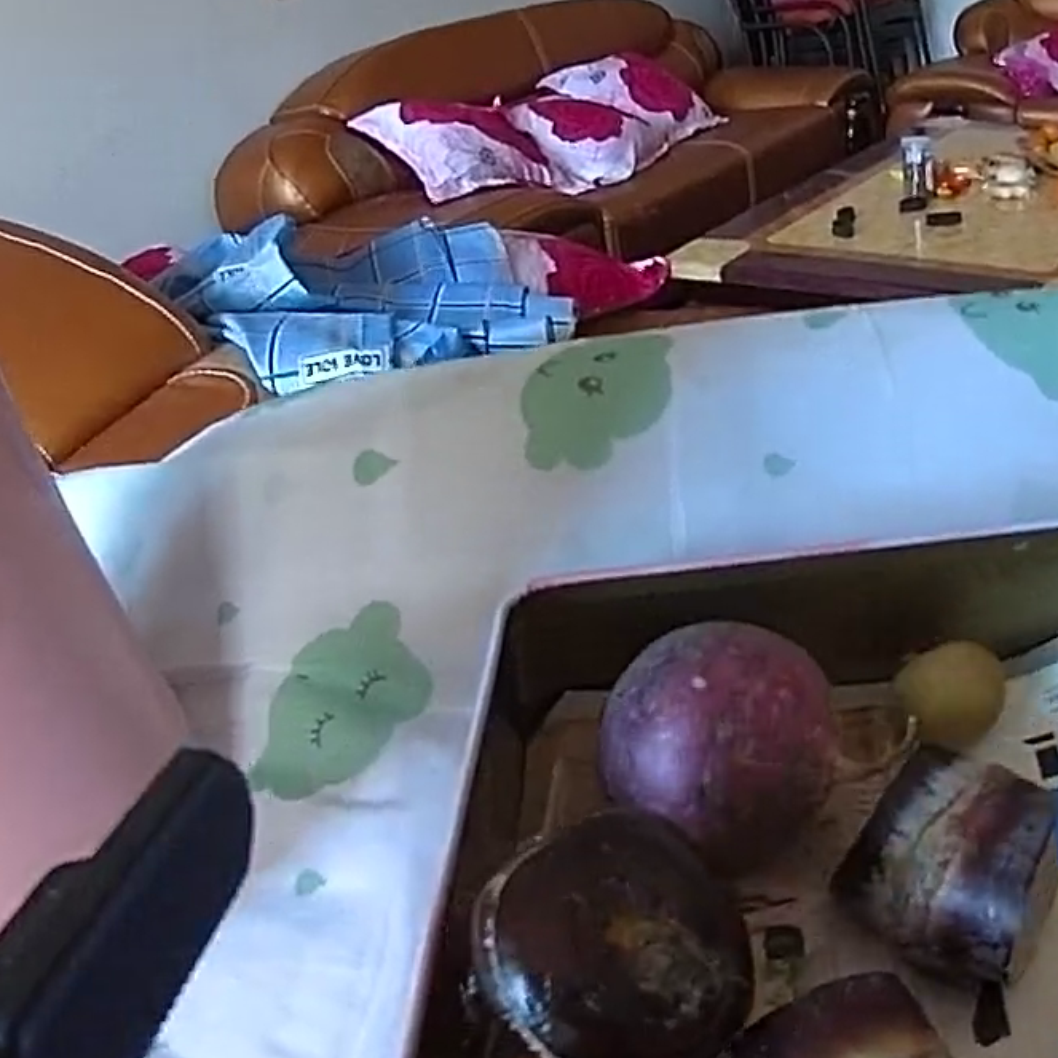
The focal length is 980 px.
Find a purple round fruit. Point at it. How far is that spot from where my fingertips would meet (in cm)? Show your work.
Where the fingertips would meet: pixel (650, 734), depth ≈ 13.1 cm
Purple round fruit: pixel (720, 738), depth ≈ 18.2 cm
Forward = object depth - fingertip depth = 18.2 - 13.1 = 5.1 cm
Right of the fingertips ≈ 1.3 cm
Down from the fingertips ≈ 1.4 cm
Distance = sqrt(forward^2 + right^2 + down^2) = sqrt(5.1^2 + 1.3^2 + 1.4^2) = 5.4 cm
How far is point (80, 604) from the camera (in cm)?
20.2
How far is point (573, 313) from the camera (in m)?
1.432
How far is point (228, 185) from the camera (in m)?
2.323
